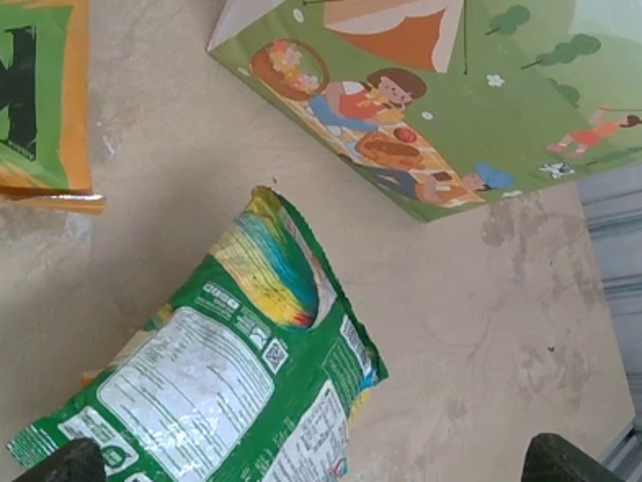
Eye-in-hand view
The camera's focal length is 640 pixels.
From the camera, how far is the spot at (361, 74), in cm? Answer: About 34 centimeters from the camera.
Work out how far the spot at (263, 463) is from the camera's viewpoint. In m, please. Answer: Depth: 0.27 meters.
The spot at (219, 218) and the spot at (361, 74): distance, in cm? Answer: Looks like 11 centimeters.
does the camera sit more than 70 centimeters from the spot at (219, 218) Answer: No
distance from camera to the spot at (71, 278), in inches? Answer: Approximately 11 inches.
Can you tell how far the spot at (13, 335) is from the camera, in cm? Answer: About 26 centimeters.
